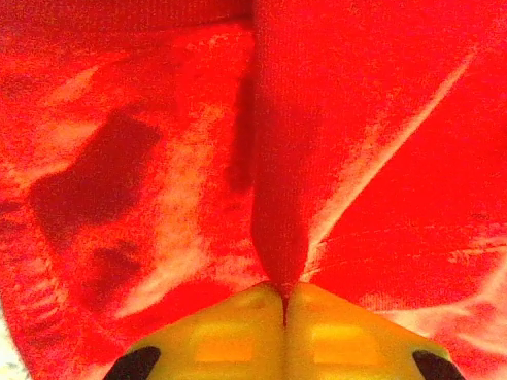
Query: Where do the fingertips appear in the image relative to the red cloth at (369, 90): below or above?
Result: The fingertips appear below the red cloth at (369, 90) in the image.
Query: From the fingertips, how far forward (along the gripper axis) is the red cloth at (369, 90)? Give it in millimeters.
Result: 27mm in the pointing direction.
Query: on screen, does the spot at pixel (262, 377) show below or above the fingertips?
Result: In the camera image, the spot at pixel (262, 377) is below the fingertips.
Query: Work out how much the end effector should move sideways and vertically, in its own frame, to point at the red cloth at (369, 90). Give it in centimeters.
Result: Shift 2.0cm to the right and 4.4cm up.
